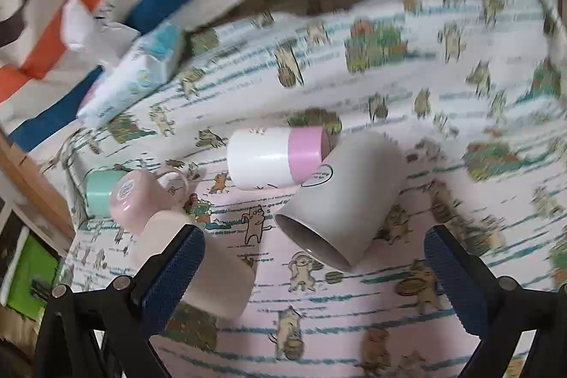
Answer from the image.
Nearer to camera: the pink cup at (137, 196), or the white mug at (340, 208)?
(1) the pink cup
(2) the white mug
(2)

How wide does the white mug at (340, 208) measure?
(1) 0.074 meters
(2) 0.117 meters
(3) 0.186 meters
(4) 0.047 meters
(1)

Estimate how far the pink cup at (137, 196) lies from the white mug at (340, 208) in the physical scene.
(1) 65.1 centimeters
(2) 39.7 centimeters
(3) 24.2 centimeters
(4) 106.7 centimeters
(3)

